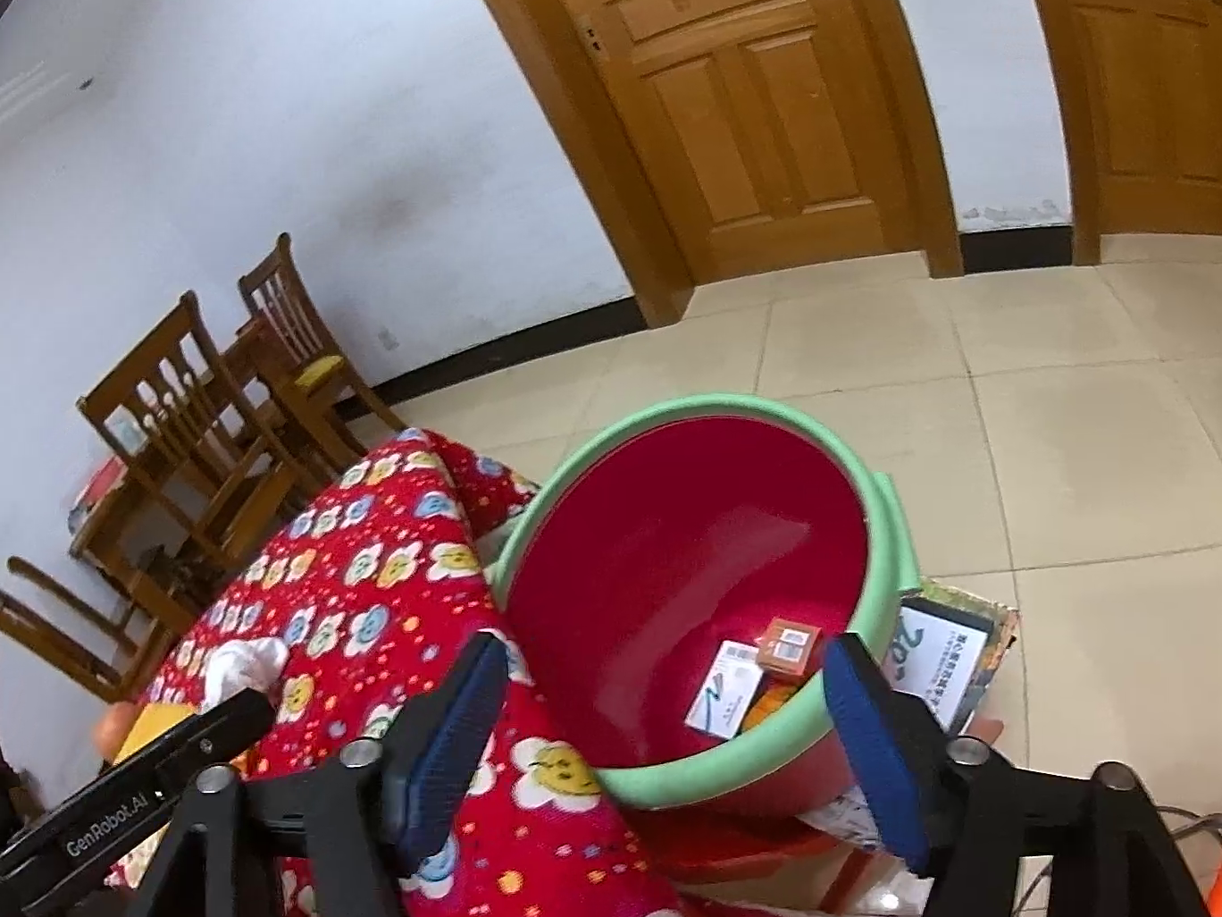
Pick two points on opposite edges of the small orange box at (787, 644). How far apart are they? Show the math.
Physical size ≈ 4.6 cm
Endpoints: (779, 675), (793, 621)
Apparent size = √((793 − 779)² + (675 − 621)²) = 56 px
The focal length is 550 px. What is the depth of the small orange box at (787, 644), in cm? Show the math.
Distance = focal length × physical size ÷ apparent size = 550 × 4.6 ÷ 56 = 45.2 cm
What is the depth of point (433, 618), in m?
0.272
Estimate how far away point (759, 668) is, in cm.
46.7
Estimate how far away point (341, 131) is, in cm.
132.6
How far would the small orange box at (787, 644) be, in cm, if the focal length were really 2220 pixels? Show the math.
Distance = focal length × physical size ÷ apparent size = 2220 × 4.6 ÷ 56 = 182.4 cm
